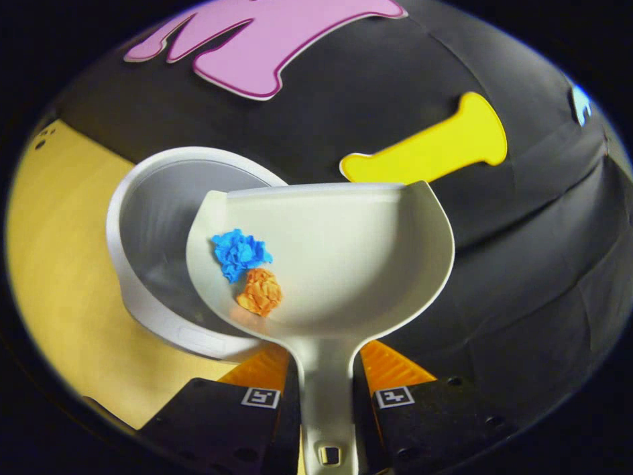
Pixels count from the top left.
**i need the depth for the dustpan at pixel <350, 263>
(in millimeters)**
176

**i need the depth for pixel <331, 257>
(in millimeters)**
180

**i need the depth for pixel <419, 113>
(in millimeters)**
271

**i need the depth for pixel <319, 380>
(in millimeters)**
96

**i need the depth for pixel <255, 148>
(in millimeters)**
349

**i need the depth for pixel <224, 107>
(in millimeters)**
280

